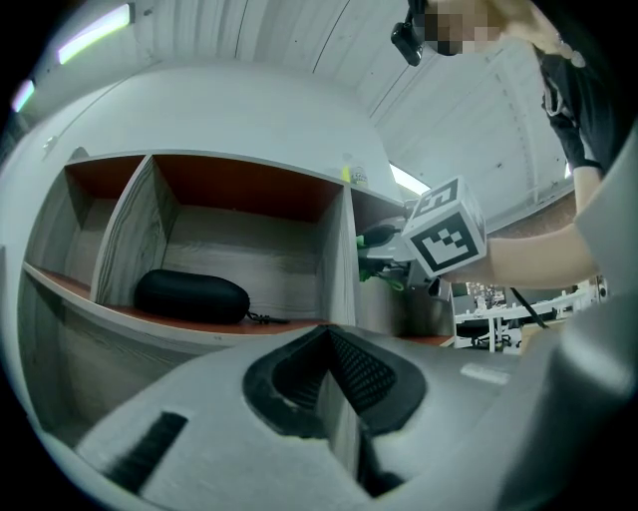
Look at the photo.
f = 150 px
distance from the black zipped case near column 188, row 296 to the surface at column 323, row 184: 23.9 cm.
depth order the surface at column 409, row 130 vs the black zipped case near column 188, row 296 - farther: The surface at column 409, row 130.
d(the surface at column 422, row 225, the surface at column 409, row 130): 202.4 cm.
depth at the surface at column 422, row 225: 12.1 cm.
